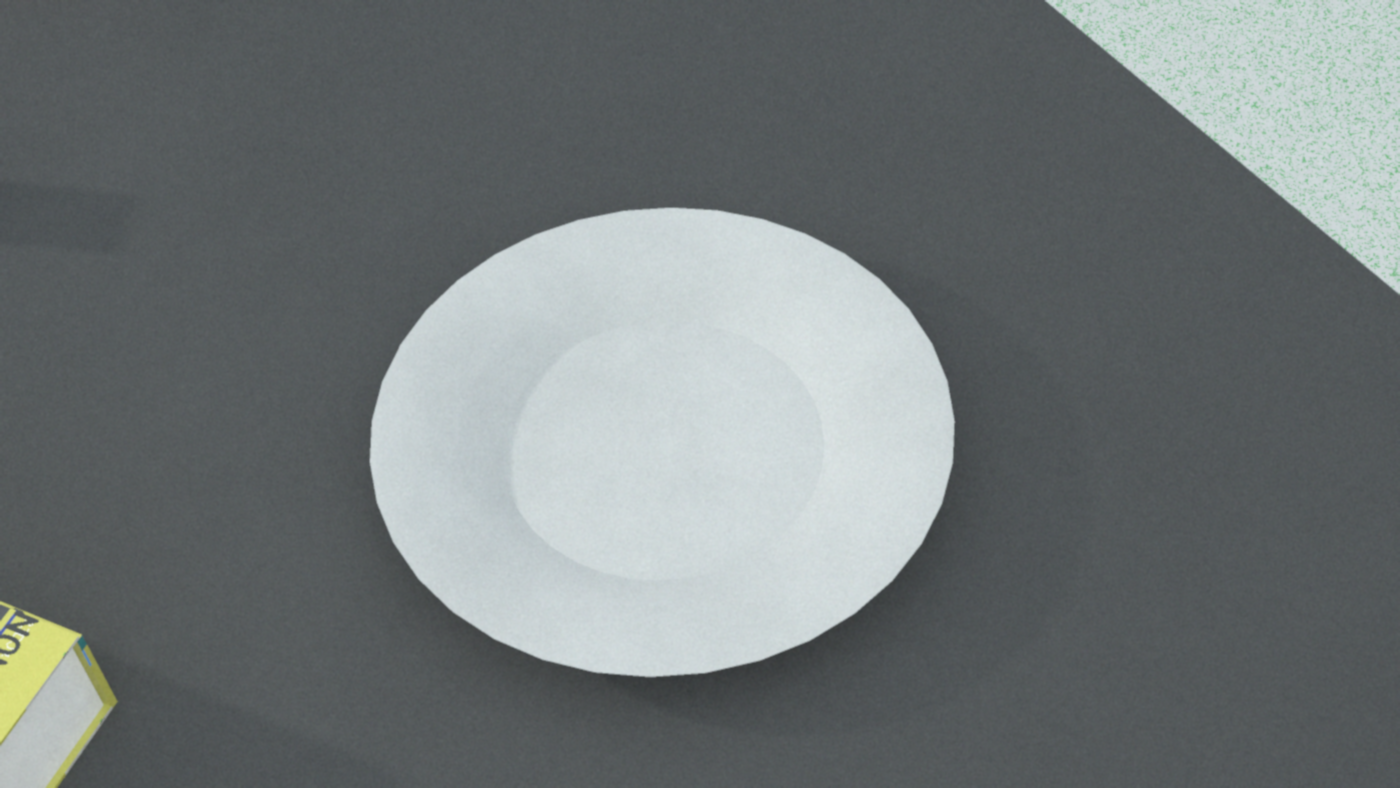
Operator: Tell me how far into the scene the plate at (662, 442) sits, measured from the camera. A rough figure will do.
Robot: 52 cm
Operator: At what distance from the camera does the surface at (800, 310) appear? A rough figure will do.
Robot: 54 cm
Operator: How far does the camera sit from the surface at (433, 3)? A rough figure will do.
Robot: 64 cm
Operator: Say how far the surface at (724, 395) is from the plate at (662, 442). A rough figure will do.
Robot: 2 cm
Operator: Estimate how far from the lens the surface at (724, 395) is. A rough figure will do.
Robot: 53 cm
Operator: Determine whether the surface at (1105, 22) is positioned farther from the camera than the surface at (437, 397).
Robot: Yes
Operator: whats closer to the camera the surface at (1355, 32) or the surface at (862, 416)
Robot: The surface at (862, 416)
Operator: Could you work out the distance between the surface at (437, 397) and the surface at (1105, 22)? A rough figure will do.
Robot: 150 cm
